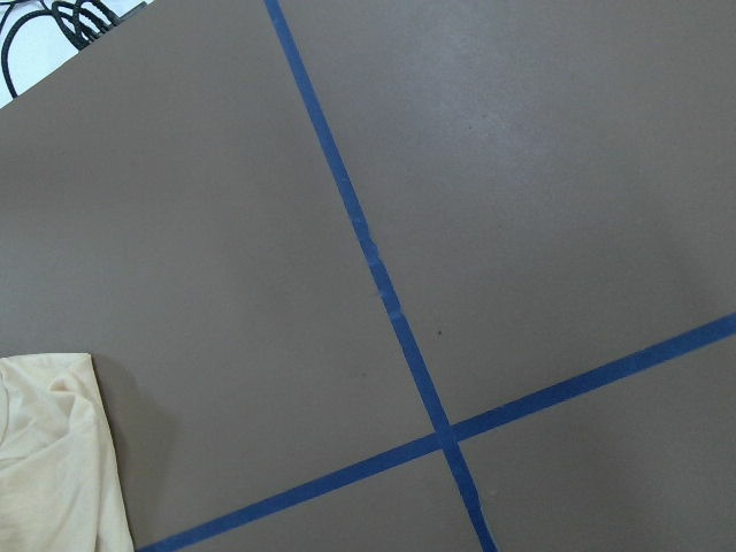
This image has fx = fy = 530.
The point at 216,492 is how far from the camera (meters)? Reply in plain English. Answer: In camera coordinates, the point at 216,492 has a depth of 0.353 m.
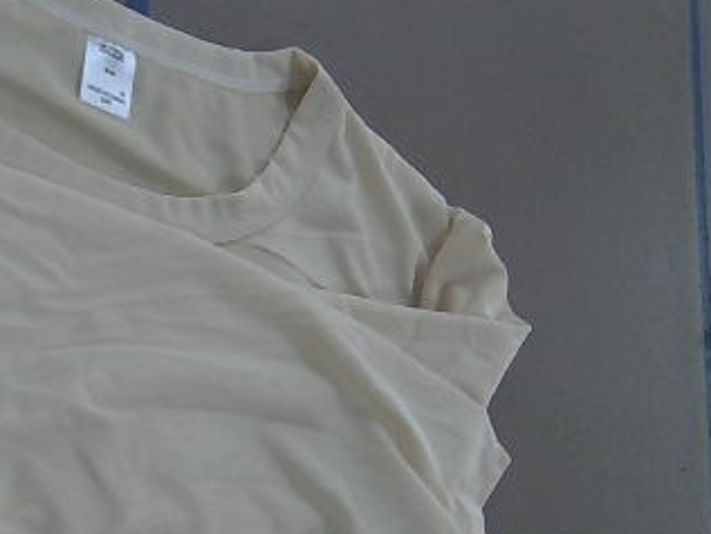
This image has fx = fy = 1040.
The point at 429,371 is how far from the camera (meters)? Reply in plain English. Answer: In camera coordinates, the point at 429,371 has a depth of 0.425 m.
